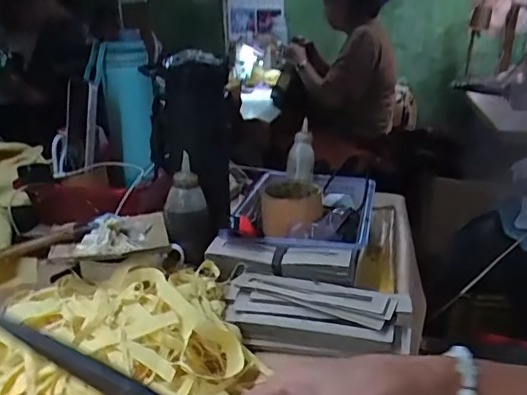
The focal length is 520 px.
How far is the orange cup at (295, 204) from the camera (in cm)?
71.9
